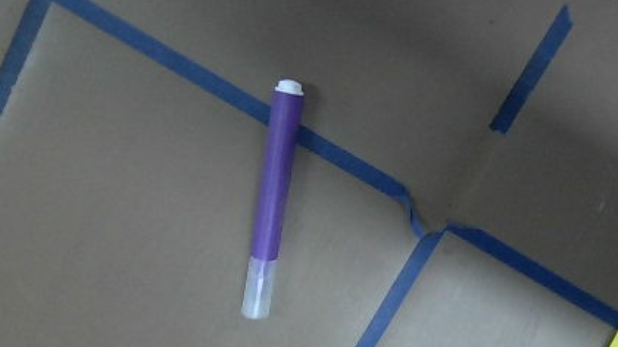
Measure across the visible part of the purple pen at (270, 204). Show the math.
Physical size ~ 13.5 cm
Edges: (252, 318), (291, 80)
Size in the image = sqrt((291 - 252)**2 + (318 - 80)**2) = 241 px
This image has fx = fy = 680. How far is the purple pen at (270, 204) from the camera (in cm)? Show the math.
Depth = focal length * physical size / size in the image = 680 * 13.5 / 241 = 38.1 cm
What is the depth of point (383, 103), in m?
0.358
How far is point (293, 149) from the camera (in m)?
0.359
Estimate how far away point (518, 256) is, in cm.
38.4
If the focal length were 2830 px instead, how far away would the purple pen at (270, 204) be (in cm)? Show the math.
Depth = focal length * physical size / size in the image = 2830 * 13.5 / 241 = 158.5 cm
